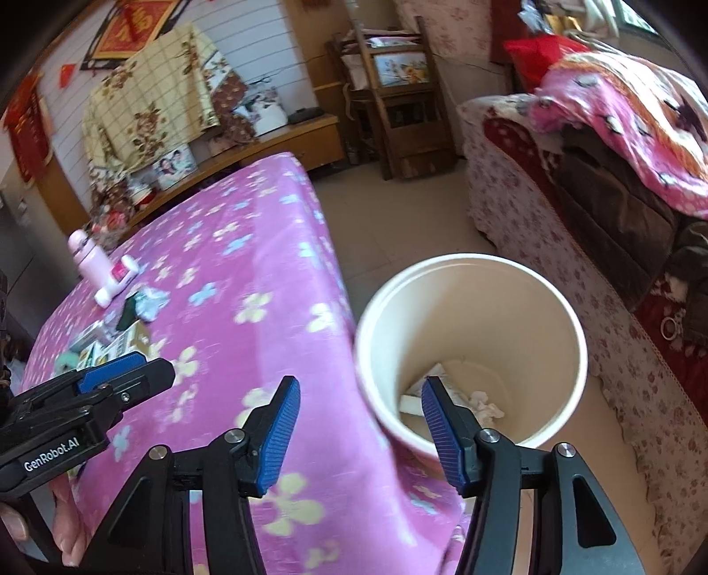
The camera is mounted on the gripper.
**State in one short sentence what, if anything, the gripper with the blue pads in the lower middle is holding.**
The gripper is open and isn't holding anything.

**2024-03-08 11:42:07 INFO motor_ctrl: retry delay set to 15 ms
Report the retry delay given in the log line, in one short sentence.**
The retry delay was set to 15 ms.

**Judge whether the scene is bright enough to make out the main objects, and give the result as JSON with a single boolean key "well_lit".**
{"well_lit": true}

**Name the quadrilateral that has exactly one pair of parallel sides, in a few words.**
A trapezoid (or trapezium)

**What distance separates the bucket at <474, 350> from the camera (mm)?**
The bucket at <474, 350> sits about 464 mm away.

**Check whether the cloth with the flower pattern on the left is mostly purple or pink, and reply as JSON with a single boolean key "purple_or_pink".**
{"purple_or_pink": true}

